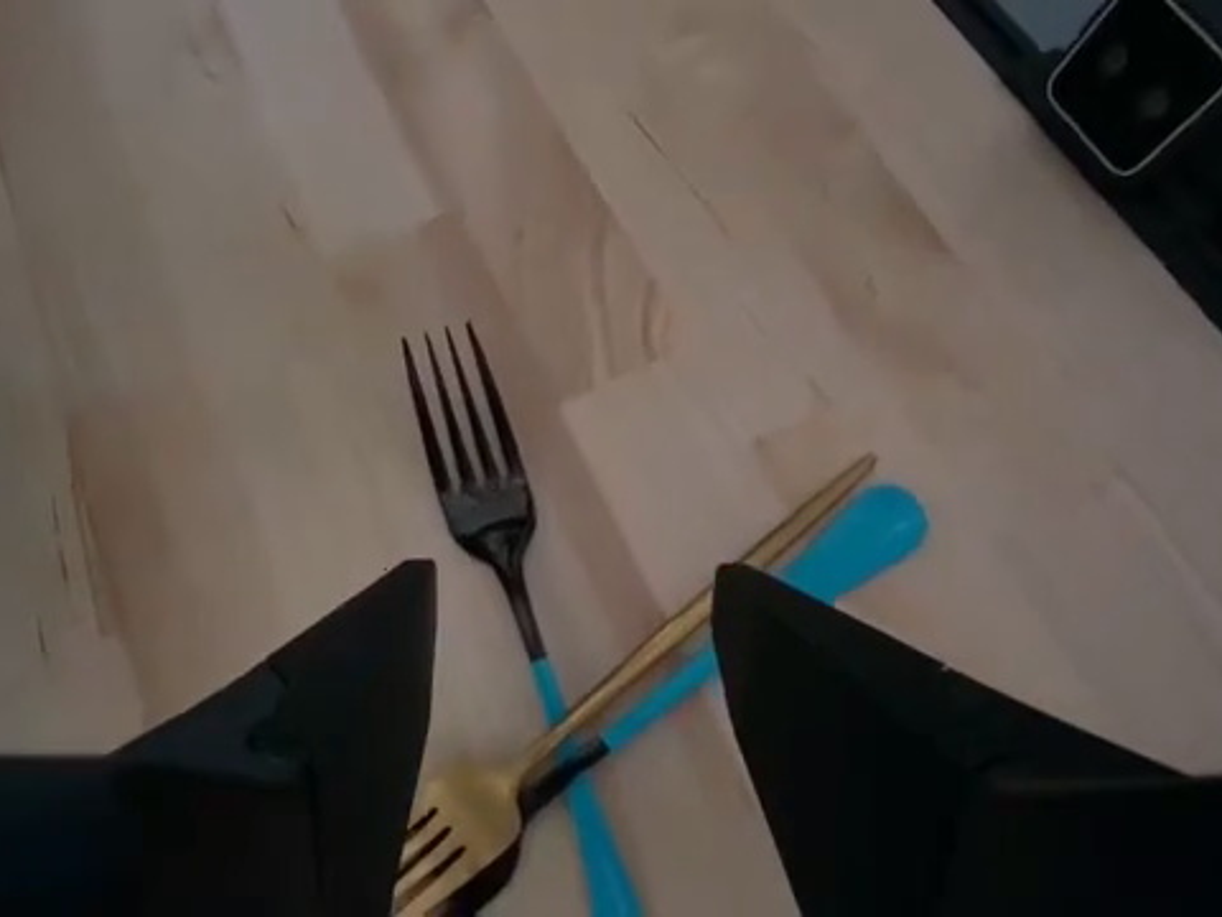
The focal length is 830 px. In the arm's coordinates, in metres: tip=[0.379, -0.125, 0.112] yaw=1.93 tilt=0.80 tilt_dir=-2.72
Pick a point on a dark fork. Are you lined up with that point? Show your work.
Dark fork: pixel (479, 485)
Spot straight below the gripper: (583, 728)
Error right in the picture ≈ -0.027 m
Error up in the picture ≈ 0.066 m
Picture right, in the arm's axes = (cos(yaw), sin(yaw)) = (cos(1.93), sin(1.93)) = (-0.352, 0.936)
Picture up, in the arm's axes = (-sin(yaw), cos(yaw)) = (-0.936, -0.352)
Move = error right × picture right + error up × picture up = -0.027 × (-0.352, 0.936) + 0.066 × (-0.936, -0.352) = (-0.052, -0.049) m
Goal = tip + move = (0.379, -0.125) + (-0.052, -0.049) = (0.327, -0.174) m
Length of the move = √((-0.052)² + (-0.049)²) = 0.071 m
Lined up (within 0.02 m)? 0.071 ≥ 0.02, so no
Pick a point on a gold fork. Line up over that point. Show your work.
Gold fork: pixel (614, 683)
Spot straight below the gripper: (583, 728)
Error right in the picture ≈ 0.008 m
Error up in the picture ≈ 0.011 m
Picture right, in the arm's axes = (cos(yaw), sin(yaw)) = (cos(1.93), sin(1.93)) = (-0.352, 0.936)
Picture up, in the arm's axes = (-sin(yaw), cos(yaw)) = (-0.936, -0.352)
Move = error right × picture right + error up × picture up = 0.008 × (-0.352, 0.936) + 0.011 × (-0.936, -0.352) = (-0.013, 0.004) m
Goal = tip + move = (0.379, -0.125) + (-0.013, 0.004) = (0.366, -0.121) m
Length of the move = √((-0.013)² + 0.004²) = 0.014 m
Lined up before moving (within 0.02 m)? 0.014 < 0.02, so yes
